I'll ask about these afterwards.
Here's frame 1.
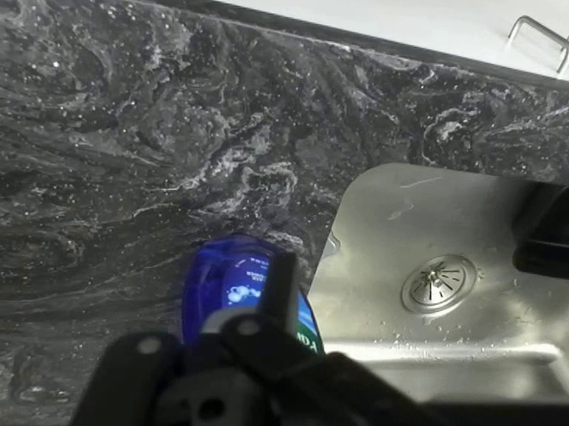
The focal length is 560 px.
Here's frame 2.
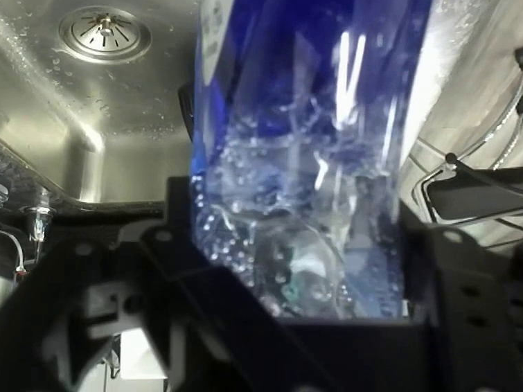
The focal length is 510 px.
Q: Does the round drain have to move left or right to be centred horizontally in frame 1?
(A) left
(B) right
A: A
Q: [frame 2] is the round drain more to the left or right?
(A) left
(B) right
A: A
